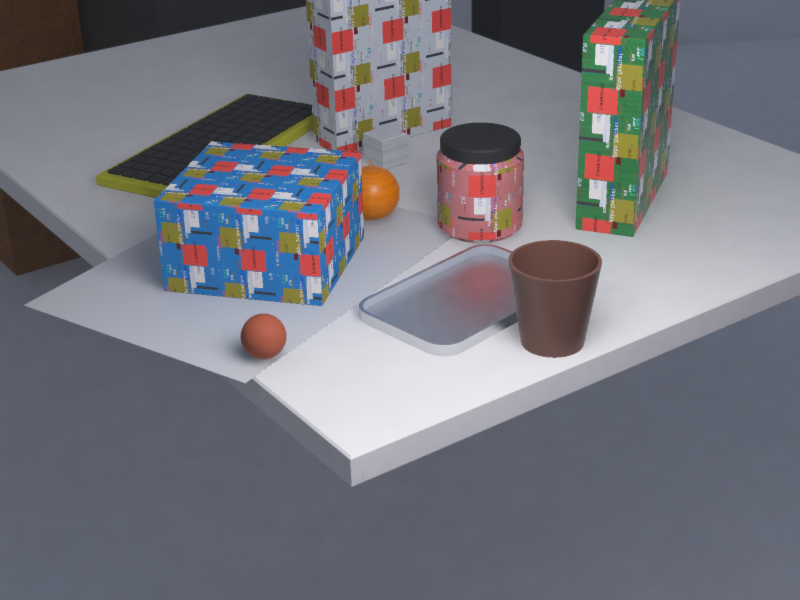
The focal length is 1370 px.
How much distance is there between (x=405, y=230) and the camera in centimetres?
141.9

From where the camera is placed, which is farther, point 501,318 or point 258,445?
point 258,445

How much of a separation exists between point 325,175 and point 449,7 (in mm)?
400

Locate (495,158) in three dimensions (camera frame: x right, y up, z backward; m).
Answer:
(0.094, 0.139, -1.344)

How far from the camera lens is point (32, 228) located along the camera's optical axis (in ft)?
10.51

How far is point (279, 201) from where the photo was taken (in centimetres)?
125.6

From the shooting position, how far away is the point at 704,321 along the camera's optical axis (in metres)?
1.26

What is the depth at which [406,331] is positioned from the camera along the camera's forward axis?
1.21 metres

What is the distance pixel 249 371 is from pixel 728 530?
1.37 m

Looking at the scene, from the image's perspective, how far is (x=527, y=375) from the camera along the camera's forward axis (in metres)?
1.16

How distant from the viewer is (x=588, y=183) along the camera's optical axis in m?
1.38

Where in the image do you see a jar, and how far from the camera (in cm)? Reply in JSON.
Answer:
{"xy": [480, 182], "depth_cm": 135.0}

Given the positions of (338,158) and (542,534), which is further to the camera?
(542,534)

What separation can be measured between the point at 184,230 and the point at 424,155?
41.4cm

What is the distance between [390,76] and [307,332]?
1.562 ft

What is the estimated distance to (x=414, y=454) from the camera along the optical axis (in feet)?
3.60

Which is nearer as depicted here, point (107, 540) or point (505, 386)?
point (505, 386)

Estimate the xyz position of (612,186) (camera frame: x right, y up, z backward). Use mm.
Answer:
(214, 114, -1375)

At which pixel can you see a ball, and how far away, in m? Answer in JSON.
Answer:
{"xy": [263, 336], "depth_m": 1.168}
